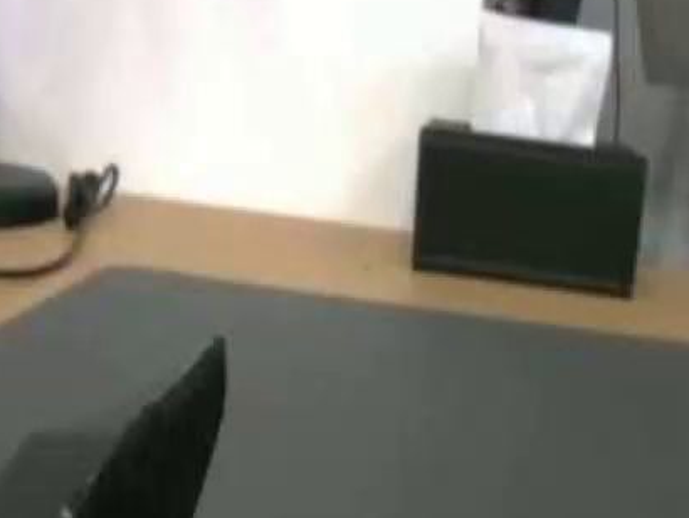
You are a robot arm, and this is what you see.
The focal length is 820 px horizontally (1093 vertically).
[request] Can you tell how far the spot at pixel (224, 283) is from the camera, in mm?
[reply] Maybe 630 mm.
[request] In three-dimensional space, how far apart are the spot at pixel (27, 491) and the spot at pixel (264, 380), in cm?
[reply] 37.1 cm or so.
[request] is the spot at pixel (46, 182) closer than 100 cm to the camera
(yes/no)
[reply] Yes.
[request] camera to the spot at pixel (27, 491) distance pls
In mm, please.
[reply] Maybe 99 mm.
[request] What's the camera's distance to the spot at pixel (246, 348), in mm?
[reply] Estimated at 510 mm.
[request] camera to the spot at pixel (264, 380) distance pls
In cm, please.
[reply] Looks like 46.8 cm.
